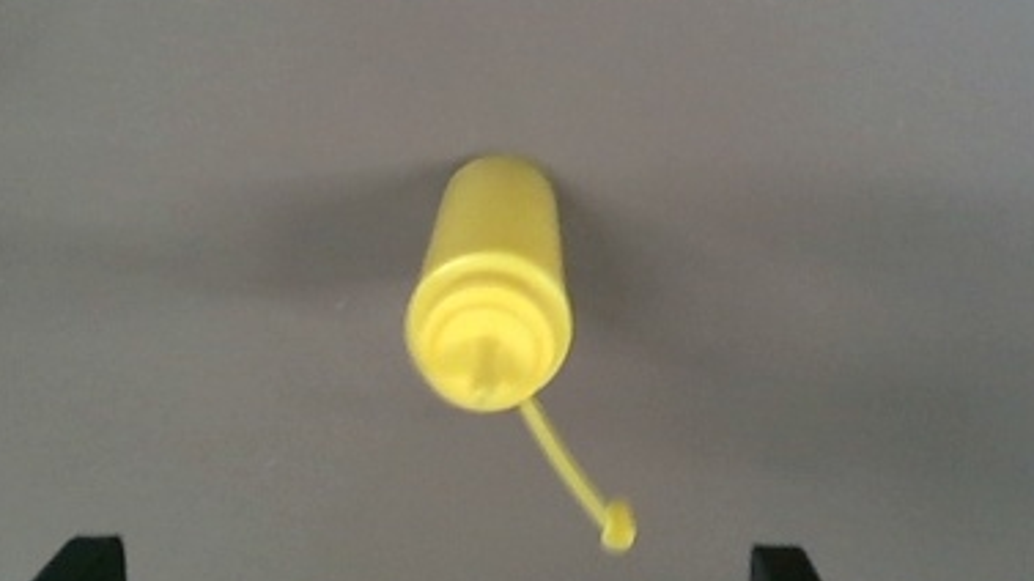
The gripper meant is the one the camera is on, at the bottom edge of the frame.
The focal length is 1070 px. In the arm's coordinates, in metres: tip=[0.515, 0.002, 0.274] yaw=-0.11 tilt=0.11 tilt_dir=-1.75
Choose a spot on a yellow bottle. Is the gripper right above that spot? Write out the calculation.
Yellow bottle: pixel (492, 275)
Going straight down, the gripper lands at: (477, 284)
Gap right in the picture ≈ 0.005 m
Gap up in the picture ≈ 0.001 m
Picture right, in the arm's axes = (cos(yaw), sin(yaw)) = (cos(-0.11), sin(-0.11)) = (0.994, -0.110)
Picture up, in the arm's axes = (-sin(yaw), cos(yaw)) = (0.110, 0.994)
Move = gap right × picture right + gap up × picture up = 0.005 × (0.994, -0.110) + 0.001 × (0.110, 0.994) = (0.005, 0.000) m
Target = tip + move = (0.515, 0.002) + (0.005, 0.000) = (0.520, 0.002) m
Distance to move = √(0.005² + 0.000²) = 0.005 m
Lined up (within 0.02 m)? 0.005 < 0.02, so yes
